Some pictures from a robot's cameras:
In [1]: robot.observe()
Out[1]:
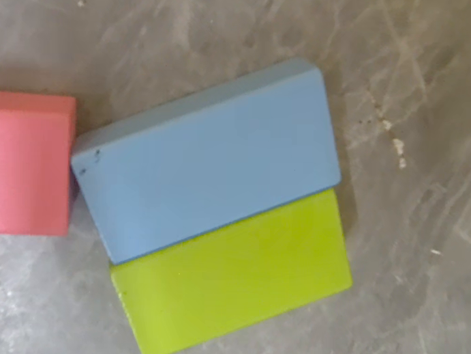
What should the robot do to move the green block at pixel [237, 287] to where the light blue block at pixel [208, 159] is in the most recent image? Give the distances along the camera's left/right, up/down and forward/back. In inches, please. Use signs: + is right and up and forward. [-0.3, +1.3, -0.5]
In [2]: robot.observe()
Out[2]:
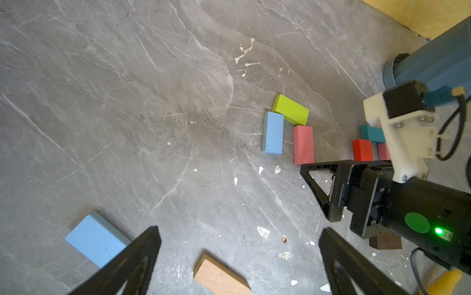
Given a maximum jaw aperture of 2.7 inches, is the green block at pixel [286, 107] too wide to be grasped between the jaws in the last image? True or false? False.
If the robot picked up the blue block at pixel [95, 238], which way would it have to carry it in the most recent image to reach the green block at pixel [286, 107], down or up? up
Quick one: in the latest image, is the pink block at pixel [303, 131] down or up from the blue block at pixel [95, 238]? up
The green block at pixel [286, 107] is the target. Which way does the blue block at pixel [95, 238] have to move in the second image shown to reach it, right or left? right
